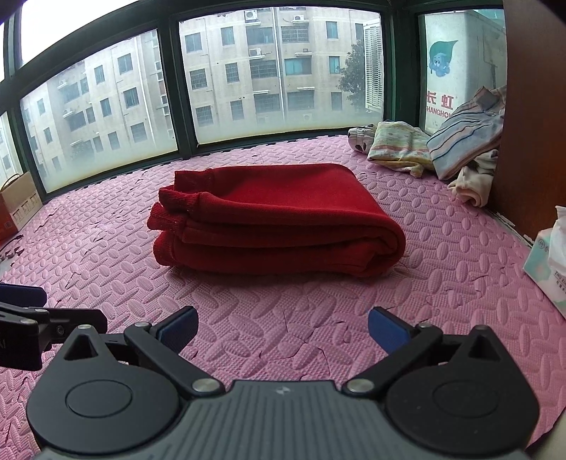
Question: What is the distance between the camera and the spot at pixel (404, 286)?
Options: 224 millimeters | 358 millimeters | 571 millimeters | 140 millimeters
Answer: 224 millimeters

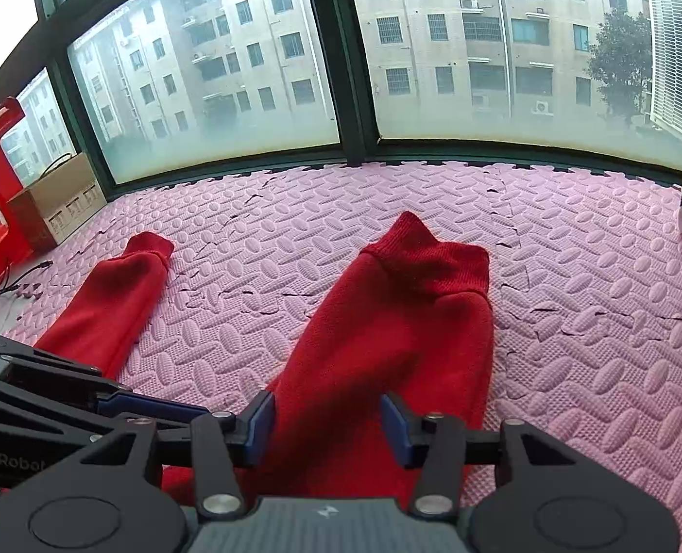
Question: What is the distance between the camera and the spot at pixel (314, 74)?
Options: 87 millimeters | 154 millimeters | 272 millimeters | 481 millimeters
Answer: 481 millimeters

